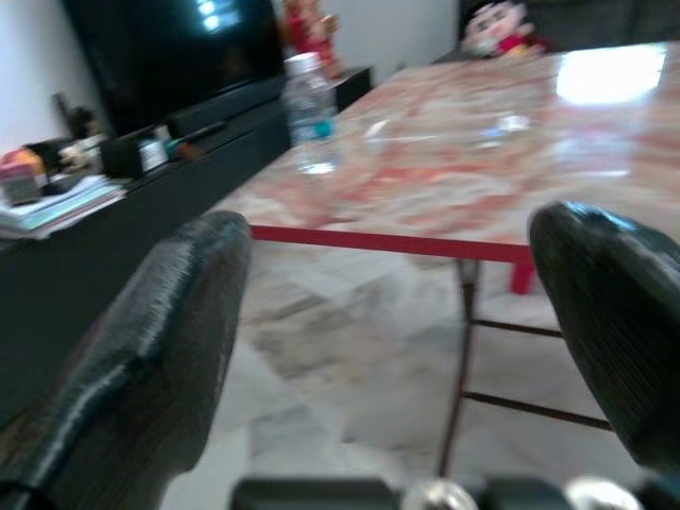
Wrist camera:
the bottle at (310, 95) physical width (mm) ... 55
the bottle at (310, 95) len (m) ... 0.13
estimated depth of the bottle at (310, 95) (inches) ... 19
